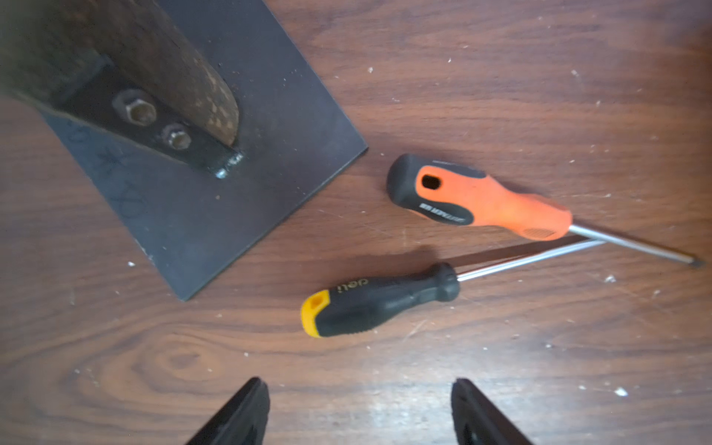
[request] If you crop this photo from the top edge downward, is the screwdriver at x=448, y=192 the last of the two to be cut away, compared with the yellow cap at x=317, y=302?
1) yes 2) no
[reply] 2)
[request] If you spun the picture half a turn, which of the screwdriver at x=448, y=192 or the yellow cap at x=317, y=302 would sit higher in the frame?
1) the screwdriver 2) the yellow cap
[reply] 2)
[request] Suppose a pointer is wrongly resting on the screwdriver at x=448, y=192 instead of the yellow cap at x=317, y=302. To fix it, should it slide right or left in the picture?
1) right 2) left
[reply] 2)
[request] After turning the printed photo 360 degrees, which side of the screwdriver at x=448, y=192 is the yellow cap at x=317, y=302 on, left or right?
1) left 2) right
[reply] 1)
